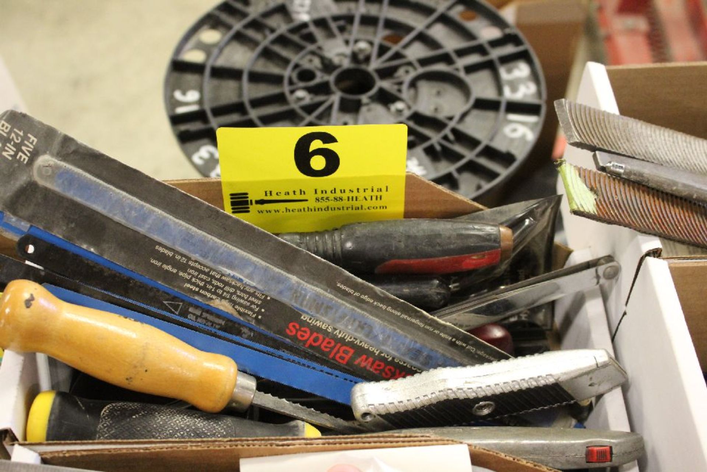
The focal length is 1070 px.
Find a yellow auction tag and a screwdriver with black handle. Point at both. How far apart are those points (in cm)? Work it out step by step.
Yellow auction tag: pixel (312, 175), depth ~ 51.7 cm
Screwdriver with black handle: pixel (141, 422), depth ~ 47.5 cm
Gap across the image ~ 13.4 cm
Depth gap = 51.7 - 47.5 = 4.2 cm
Straight-line distance = sqrt(gap across the image**2 + depth gap**2) = sqrt(13.4**2 + 4.2**2) = 14.0 cm
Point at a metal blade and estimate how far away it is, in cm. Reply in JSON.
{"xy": [528, 293], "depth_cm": 52.3}
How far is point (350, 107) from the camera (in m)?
0.666
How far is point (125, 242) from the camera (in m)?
0.478
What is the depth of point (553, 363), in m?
0.478
